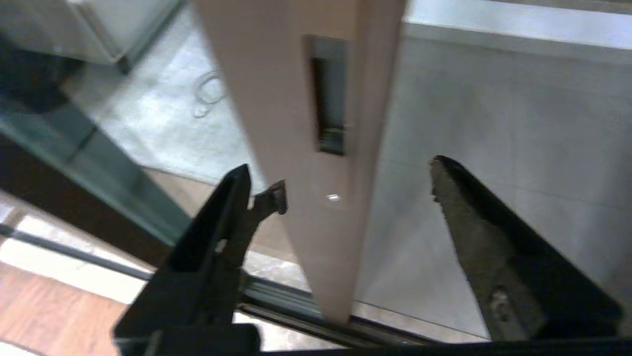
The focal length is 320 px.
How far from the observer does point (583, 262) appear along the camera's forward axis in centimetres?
118.2

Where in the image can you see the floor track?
(296, 302)

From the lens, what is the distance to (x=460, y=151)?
55.09 inches

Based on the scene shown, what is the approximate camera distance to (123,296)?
3.613ft

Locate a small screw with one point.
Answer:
[333,198]

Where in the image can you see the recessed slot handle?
(328, 99)
